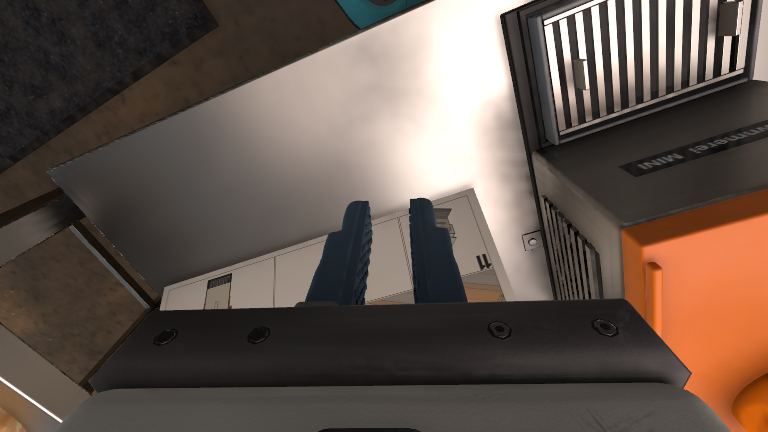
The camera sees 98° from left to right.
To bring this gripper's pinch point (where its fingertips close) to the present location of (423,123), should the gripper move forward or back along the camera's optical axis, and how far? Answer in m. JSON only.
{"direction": "forward", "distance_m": 0.176}

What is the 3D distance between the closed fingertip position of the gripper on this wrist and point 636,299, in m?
0.168

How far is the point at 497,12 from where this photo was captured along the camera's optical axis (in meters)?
0.293

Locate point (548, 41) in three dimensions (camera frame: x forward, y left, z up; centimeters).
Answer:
(27.1, -13.4, 14.2)

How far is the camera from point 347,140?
350mm

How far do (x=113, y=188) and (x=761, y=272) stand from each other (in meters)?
0.563

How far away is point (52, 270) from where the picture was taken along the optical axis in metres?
1.374

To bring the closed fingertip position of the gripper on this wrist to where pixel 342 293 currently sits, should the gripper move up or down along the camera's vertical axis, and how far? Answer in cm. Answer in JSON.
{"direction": "down", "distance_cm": 2.3}

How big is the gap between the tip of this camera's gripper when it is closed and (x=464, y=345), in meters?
0.102

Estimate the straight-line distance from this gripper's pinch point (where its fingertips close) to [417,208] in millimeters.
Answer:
20

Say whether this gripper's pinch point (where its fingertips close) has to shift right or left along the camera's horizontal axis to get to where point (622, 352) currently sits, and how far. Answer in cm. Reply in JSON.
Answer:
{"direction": "right", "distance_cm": 4.1}

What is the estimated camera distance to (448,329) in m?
0.069

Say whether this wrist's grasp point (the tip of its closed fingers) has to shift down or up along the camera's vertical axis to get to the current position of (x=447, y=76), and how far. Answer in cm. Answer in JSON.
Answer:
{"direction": "up", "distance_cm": 13.4}

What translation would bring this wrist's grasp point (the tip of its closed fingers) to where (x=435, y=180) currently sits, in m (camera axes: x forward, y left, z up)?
(0.206, -0.054, 0.040)

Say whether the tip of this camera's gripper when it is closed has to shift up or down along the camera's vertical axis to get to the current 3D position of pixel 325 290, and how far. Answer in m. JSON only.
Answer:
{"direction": "down", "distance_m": 0.022}

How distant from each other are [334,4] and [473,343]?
3.417 feet

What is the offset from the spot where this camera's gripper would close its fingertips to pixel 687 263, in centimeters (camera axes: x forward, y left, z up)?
(2.2, -16.6, -2.6)

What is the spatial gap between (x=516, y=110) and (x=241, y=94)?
274 mm

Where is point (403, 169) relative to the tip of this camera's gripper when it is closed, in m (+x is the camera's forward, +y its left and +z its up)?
(0.200, -0.018, 0.052)

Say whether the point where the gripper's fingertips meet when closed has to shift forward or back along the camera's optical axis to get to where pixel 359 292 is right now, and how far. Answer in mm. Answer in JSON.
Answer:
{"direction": "back", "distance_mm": 49}
